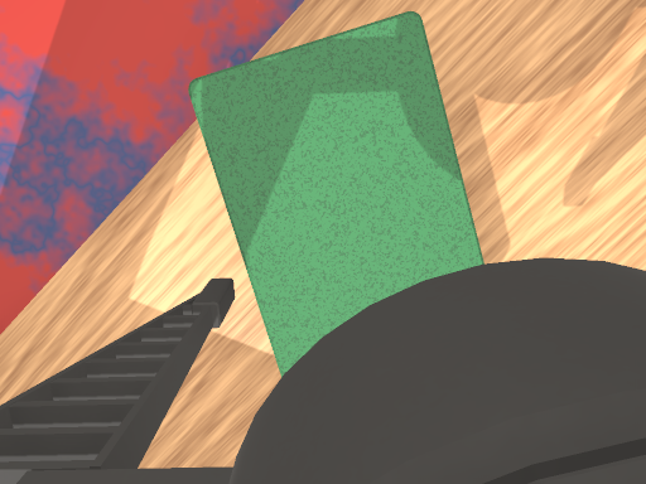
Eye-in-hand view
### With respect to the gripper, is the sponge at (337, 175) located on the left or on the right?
Left.

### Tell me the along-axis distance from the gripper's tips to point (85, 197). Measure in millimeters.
32 mm.

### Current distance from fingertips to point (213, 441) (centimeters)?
10.5 cm.

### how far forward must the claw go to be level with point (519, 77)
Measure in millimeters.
37 mm.

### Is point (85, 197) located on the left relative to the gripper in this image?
Yes.

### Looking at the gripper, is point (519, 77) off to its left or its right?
Right.

